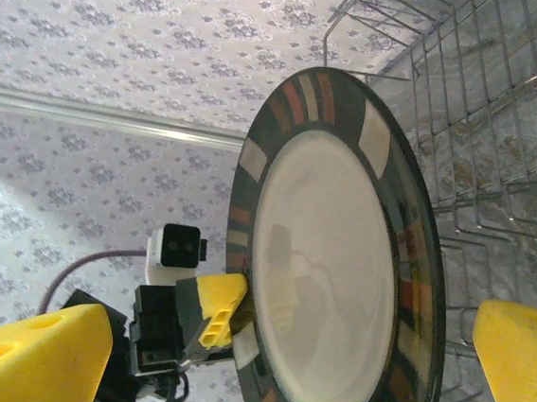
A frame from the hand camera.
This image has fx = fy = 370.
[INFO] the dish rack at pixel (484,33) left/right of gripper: right
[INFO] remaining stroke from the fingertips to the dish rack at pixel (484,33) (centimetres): 35.7
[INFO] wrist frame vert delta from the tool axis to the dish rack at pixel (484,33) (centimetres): up by 4.6
